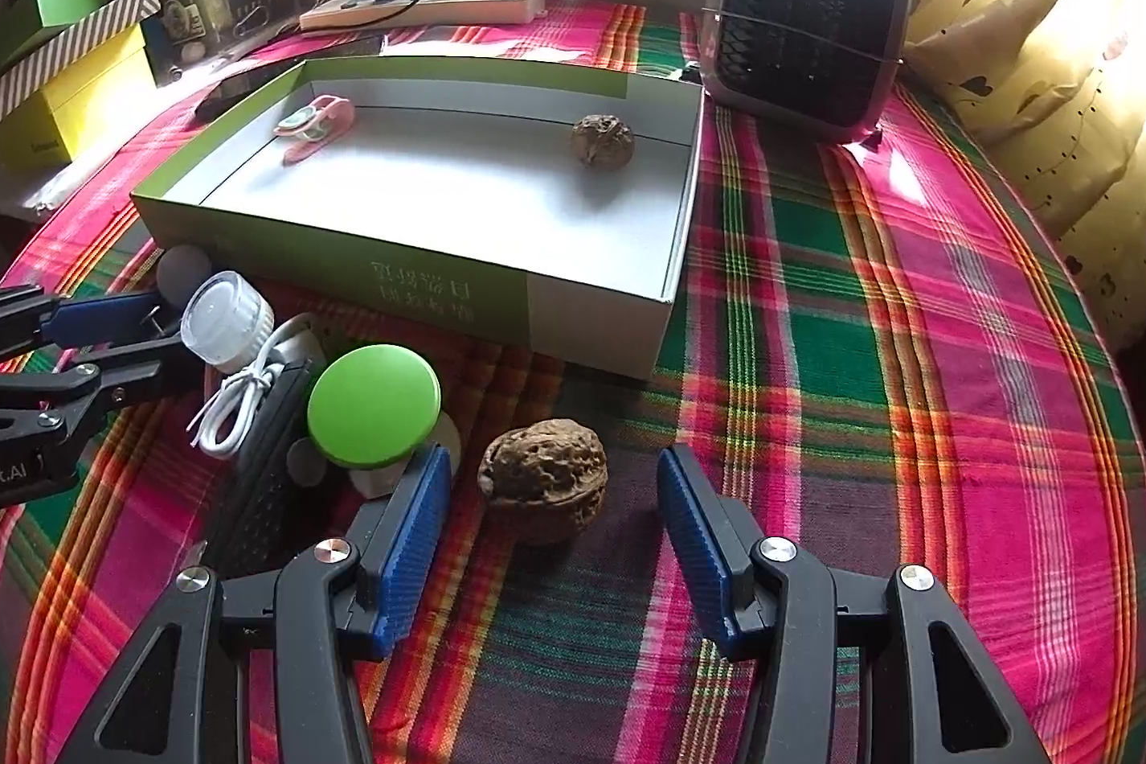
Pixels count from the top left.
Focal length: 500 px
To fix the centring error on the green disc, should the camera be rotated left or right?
left
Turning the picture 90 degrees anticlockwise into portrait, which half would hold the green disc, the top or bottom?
bottom
